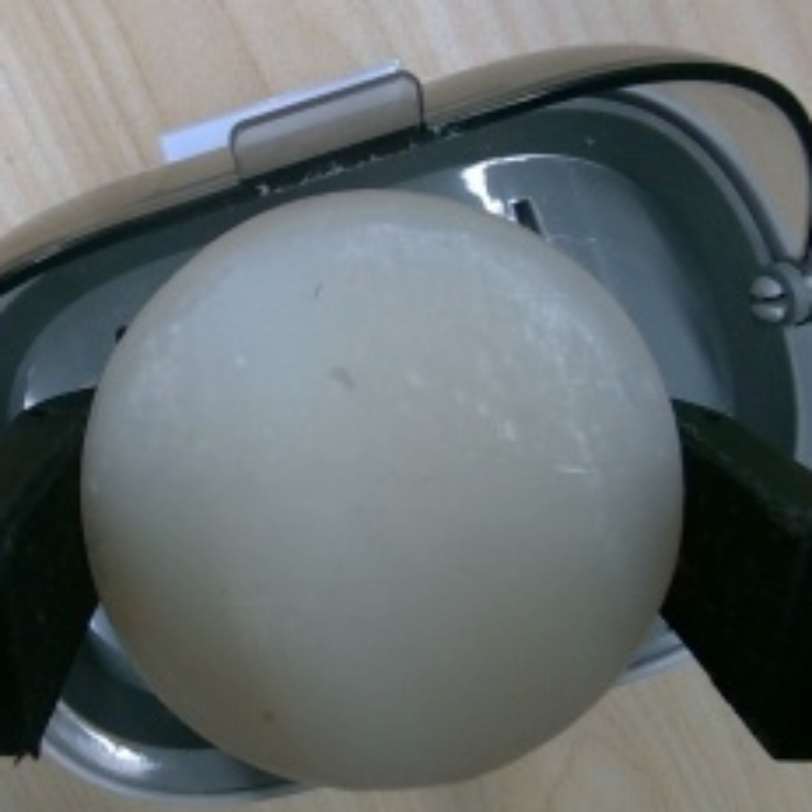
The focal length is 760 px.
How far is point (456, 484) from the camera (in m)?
0.073
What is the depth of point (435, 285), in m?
0.074
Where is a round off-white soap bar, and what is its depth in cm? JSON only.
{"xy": [386, 470], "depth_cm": 7.3}
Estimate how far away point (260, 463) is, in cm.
7.4
